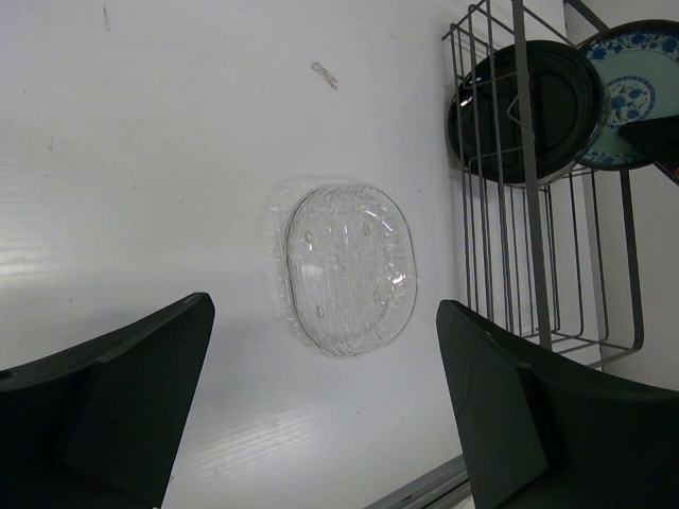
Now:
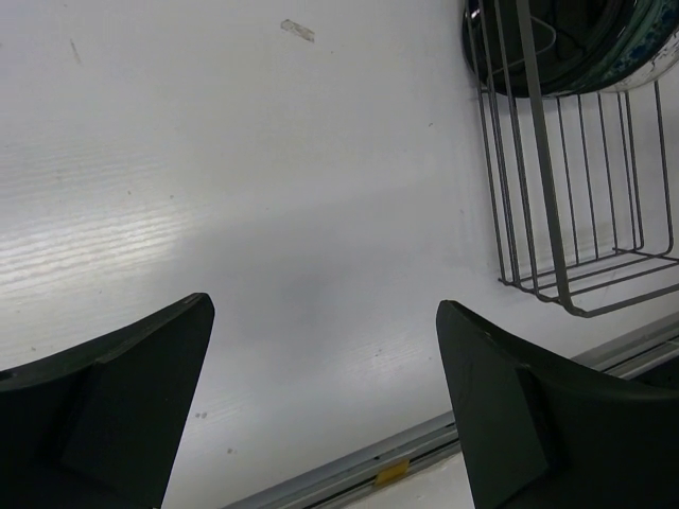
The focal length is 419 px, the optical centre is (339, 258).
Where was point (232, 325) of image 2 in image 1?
[227, 367]
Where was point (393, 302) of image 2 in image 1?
[383, 358]
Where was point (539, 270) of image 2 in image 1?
hidden
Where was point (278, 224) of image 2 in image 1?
[287, 258]
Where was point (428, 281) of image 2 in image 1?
[413, 339]
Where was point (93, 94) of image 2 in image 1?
[115, 73]
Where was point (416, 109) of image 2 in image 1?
[412, 173]
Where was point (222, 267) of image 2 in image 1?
[225, 297]
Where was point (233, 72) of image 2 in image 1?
[264, 95]
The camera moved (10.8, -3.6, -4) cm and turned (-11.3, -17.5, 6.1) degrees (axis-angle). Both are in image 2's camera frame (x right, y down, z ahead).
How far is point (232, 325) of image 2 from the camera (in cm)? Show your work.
In image 1: (227, 367)
Lens distortion: small
Corrected for the turn = (227, 367) rotated by (11.3, 17.5, -6.1) degrees = (366, 284)
Parallax in x = 366 - 232 = 134 px
Pixels from centre = 366 - 339 = 27 px
Depth = (focal length * move right - pixels from centre * move ahead) / parallax = (419 * 10.8 - 27 * (-4)) / 134 = (4525.2 - (-108)) / 134 = 4633.2 / 134 = 34.6 cm
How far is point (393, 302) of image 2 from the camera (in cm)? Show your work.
In image 1: (383, 358)
Lens distortion: small
Corrected for the turn = (383, 358) rotated by (11.3, 17.5, -6.1) degrees = (525, 265)
Parallax in x = 525 - 393 = 132 px
Pixels from centre = 525 - 339 = 186 px
Depth = (focal length * move right - pixels from centre * move ahead) / parallax = (419 * 10.8 - 186 * (-4)) / 132 = (4525.2 - (-744)) / 132 = 5269.2 / 132 = 39.9 cm
